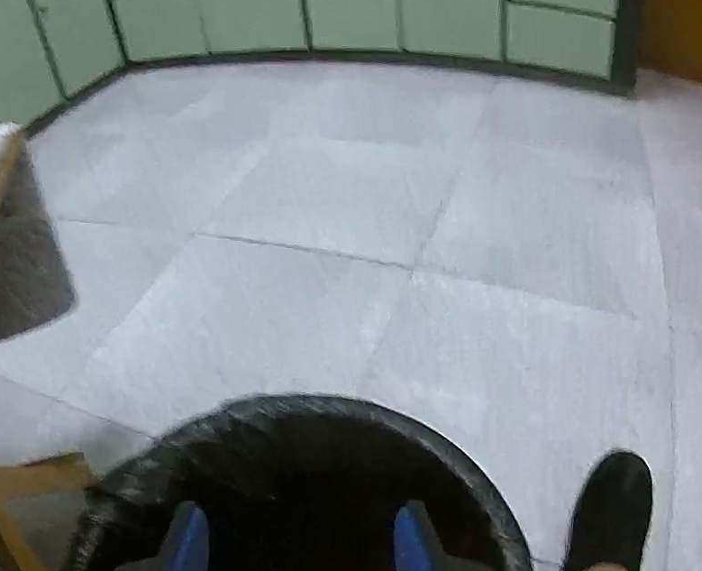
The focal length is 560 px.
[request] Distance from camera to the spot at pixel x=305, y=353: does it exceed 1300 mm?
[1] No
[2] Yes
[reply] [1]
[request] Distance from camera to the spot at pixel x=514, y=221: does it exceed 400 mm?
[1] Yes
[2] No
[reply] [1]
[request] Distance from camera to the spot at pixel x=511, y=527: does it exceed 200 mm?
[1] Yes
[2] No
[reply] [1]
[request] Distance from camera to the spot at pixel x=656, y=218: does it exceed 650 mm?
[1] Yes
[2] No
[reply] [1]
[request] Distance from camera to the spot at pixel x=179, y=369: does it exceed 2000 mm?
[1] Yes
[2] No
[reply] [2]
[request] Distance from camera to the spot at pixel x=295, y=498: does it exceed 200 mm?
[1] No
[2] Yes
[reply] [2]
